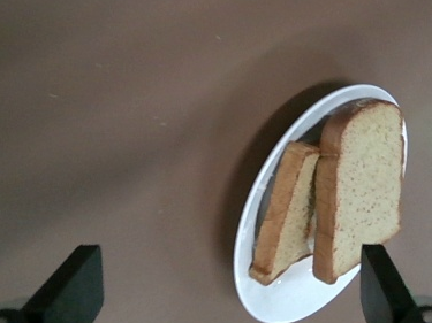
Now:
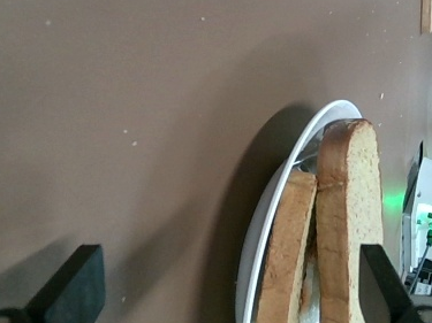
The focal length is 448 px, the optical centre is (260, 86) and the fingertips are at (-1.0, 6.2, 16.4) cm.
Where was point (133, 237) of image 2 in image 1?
[160, 185]
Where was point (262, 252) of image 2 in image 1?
[261, 195]
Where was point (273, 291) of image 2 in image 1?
[270, 222]
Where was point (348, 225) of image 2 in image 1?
[338, 186]
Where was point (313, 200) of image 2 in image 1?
[315, 164]
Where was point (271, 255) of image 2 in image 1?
[271, 198]
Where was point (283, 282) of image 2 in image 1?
[277, 218]
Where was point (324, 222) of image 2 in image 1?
[320, 181]
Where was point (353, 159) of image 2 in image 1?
[352, 136]
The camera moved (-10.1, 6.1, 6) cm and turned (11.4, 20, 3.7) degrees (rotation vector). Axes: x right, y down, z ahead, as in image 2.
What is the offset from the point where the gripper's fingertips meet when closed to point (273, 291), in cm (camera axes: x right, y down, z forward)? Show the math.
In image 1: (270, 222)
Lens distortion: small
Corrected for the turn = (270, 222) rotated by (-11.4, -20, -3.7) degrees = (115, 343)
Shift in x = 115 − 273 = -158 px
Pixels from centre = 115 − 260 = -145 px
Depth = (focal length × move right − pixels from centre × move ahead) ÷ shift = (448 × (-10.1) − (-145) × 6) ÷ (-158) = (-4524.8 − (-870)) ÷ (-158) = -3654.8 ÷ (-158) = 23.1 cm
Right of the camera = (x − centre x) × depth ÷ focal length = (273 − 260) × 23.1 ÷ 448 = 0.7 cm
Down from the camera = (y − centre y) × depth ÷ focal length = (291 − 86) × 23.1 ÷ 448 = 10.6 cm
Offset = (right, down, depth) − fingertips = (0.7, 10.6, 23.1) − (-1.0, 6.2, 16.4) = (1.7, 4.4, 6.7) cm
Would closing now pinch that exact spot? no
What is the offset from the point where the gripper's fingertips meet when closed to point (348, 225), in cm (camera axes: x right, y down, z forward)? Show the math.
In image 1: (338, 186)
Lens distortion: small
Corrected for the turn = (338, 186) rotated by (-11.4, -20, -3.7) degrees = (189, 285)
Shift in x = 189 − 348 = -159 px
Pixels from centre = 189 − 260 = -71 px
Depth = (focal length × move right − pixels from centre × move ahead) ÷ shift = (448 × (-10.1) − (-71) × 6) ÷ (-159) = (-4524.8 − (-426)) ÷ (-159) = -4098.8 ÷ (-159) = 25.8 cm
Right of the camera = (x − centre x) × depth ÷ focal length = (348 − 260) × 25.8 ÷ 448 = 5.1 cm
Down from the camera = (y − centre y) × depth ÷ focal length = (225 − 86) × 25.8 ÷ 448 = 8.0 cm
Offset = (right, down, depth) − fingertips = (5.1, 8.0, 25.8) − (-1.0, 6.2, 16.4) = (6.1, 1.8, 9.4) cm
Would closing now pinch that exact spot? no
